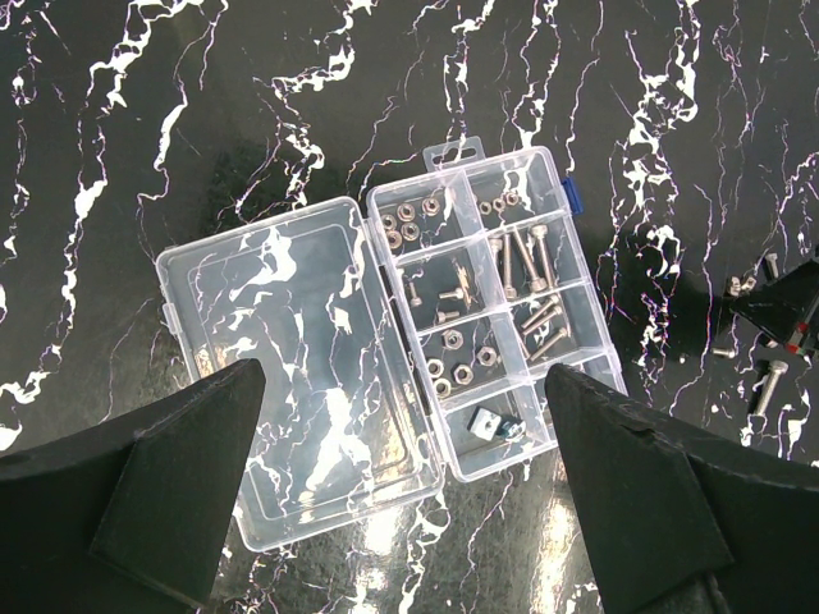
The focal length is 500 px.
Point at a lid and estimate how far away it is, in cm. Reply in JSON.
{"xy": [283, 291], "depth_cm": 34.0}
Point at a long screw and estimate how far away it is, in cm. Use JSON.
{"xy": [777, 370], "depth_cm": 40.8}
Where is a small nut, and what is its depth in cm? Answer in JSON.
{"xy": [453, 339], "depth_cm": 35.9}
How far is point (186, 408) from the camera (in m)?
0.100
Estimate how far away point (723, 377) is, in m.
0.404
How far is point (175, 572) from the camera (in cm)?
9.5
